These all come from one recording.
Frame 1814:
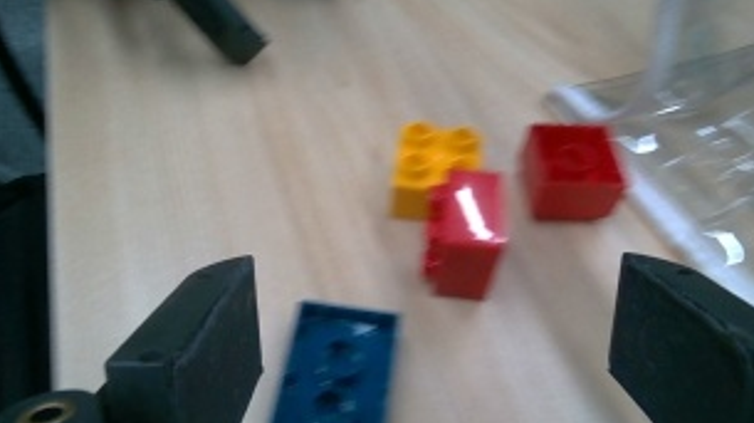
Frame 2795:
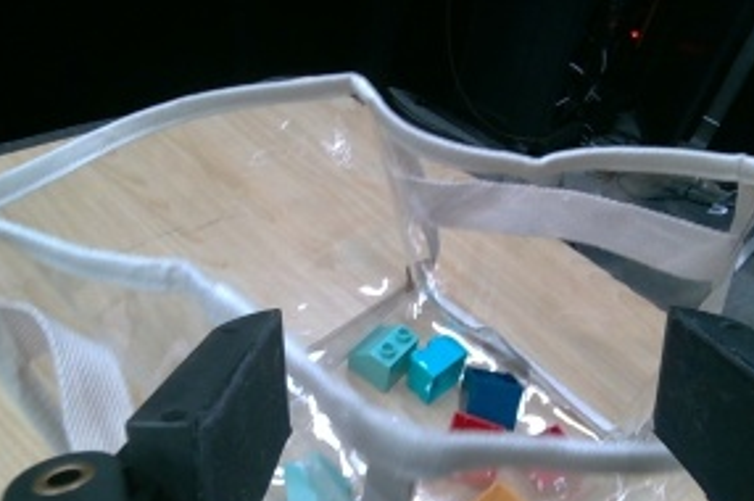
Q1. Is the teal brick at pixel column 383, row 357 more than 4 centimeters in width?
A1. nope

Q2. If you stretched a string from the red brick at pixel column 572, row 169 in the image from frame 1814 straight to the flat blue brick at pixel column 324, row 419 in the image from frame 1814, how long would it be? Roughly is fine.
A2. approx 12 centimeters

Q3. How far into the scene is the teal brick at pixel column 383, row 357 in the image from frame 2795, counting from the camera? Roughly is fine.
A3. 35 centimeters, roughly.

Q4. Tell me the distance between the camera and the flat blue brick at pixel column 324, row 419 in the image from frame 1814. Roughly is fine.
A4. Close to 15 centimeters.

